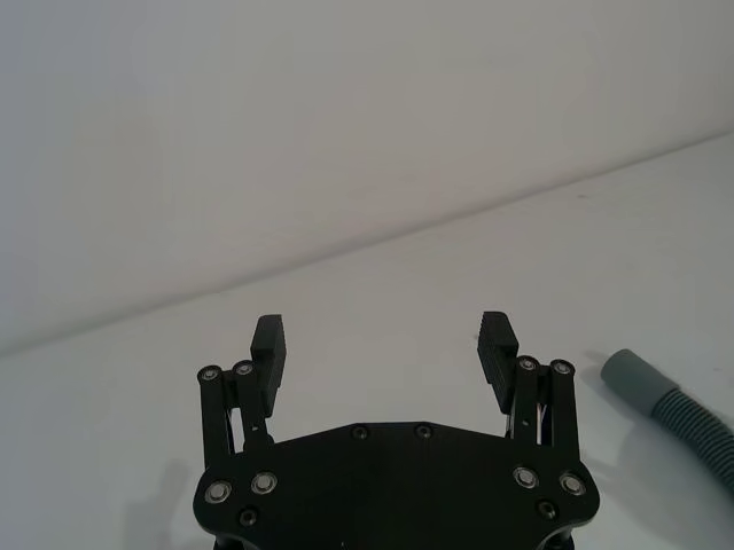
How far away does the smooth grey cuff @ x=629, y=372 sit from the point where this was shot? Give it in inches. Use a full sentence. The smooth grey cuff @ x=629, y=372 is at a depth of 11.1 inches.
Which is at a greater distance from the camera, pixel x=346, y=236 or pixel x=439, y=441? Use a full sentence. In terms of distance to the camera, between pixel x=346, y=236 and pixel x=439, y=441 the larger belongs to pixel x=346, y=236.
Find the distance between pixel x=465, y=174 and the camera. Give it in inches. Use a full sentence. The camera sees pixel x=465, y=174 at a depth of 18.3 inches.
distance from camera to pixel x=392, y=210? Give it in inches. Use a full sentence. The estimated depth of pixel x=392, y=210 from the camera is 17.5 inches.
